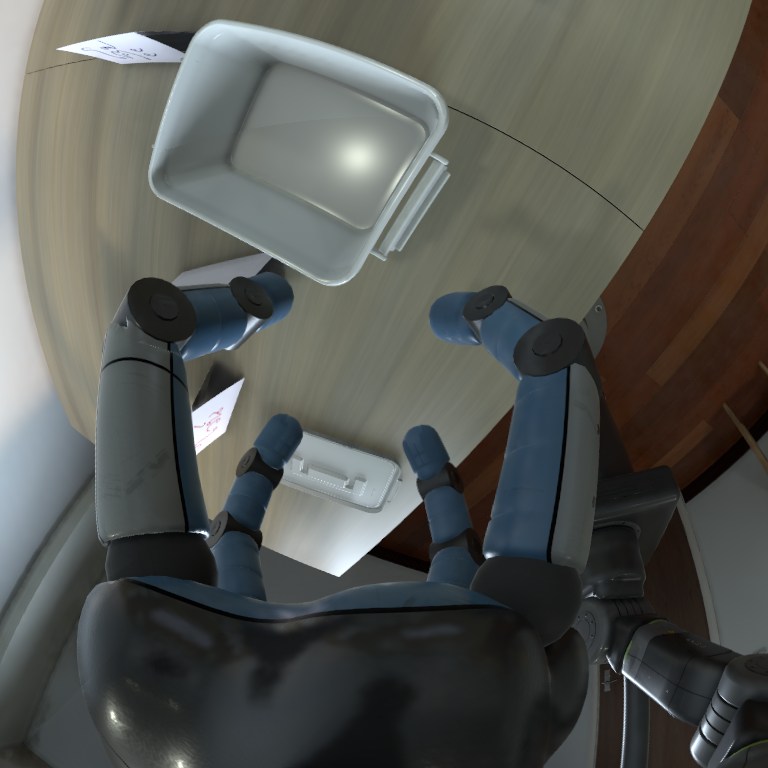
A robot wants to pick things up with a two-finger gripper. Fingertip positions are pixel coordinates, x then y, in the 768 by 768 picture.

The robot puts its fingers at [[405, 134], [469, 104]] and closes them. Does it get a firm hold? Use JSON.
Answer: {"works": false, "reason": "off_balance"}

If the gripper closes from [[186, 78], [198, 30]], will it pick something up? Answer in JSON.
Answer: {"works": false, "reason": "misses"}

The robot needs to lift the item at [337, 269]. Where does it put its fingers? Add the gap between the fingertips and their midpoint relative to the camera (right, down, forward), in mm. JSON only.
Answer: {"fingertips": [[302, 76], [318, 22]], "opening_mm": 55, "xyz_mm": [-60, -276, 178]}

